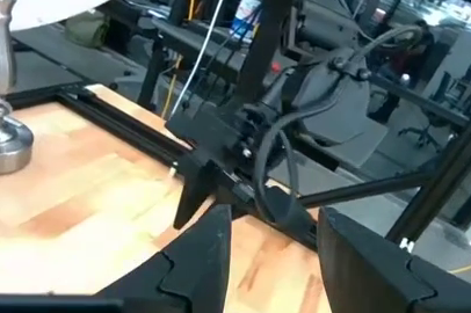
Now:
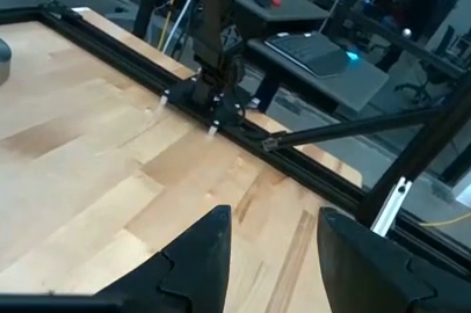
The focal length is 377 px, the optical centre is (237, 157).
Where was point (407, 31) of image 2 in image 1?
[406, 77]
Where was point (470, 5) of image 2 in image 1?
[464, 50]
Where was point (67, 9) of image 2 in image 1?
[83, 89]
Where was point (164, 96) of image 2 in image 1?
[172, 168]
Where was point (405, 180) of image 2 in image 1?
[408, 240]
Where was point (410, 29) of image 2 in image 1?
[408, 74]
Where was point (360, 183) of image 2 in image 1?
hidden
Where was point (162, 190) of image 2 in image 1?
hidden
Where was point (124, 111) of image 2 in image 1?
[136, 185]
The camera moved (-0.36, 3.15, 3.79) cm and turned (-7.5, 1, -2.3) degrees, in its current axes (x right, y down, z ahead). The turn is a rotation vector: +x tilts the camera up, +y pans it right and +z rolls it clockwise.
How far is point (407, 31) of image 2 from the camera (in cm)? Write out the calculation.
In image 1: (406, 77)
Lens distortion: small
With the camera's turn undone = (406, 77) rotated by (7.5, -1, 2.3) degrees = (408, 32)
Shift in x = 408 - 407 = 1 px, too small to triangulate
Depth by eye ≈ 350.3 cm
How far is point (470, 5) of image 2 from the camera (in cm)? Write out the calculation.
In image 1: (464, 50)
Lens distortion: small
With the camera's turn undone = (464, 50) rotated by (7.5, -1, 2.3) degrees = (470, 5)
Shift in x = 470 - 470 = 0 px, too small to triangulate
Depth by eye ≈ 331.9 cm
